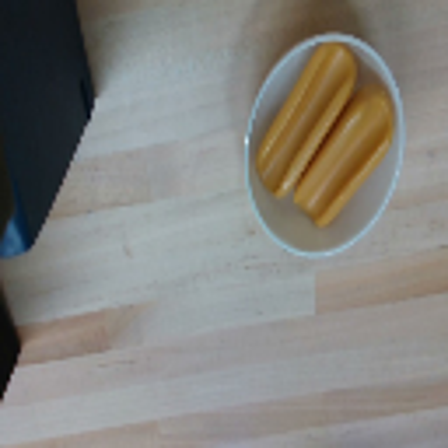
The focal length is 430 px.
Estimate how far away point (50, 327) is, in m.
0.378
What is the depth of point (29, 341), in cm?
38.4
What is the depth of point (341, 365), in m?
0.396
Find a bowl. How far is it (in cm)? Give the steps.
Pixel: (285, 222)
Edges: (246, 147), (404, 147)
Apparent size = 404 − 246 = 158 px
Real size ≈ 10.2 cm
Distance = focal length × real size / apparent size = 430 × 10.2 / 158 = 27.8 cm
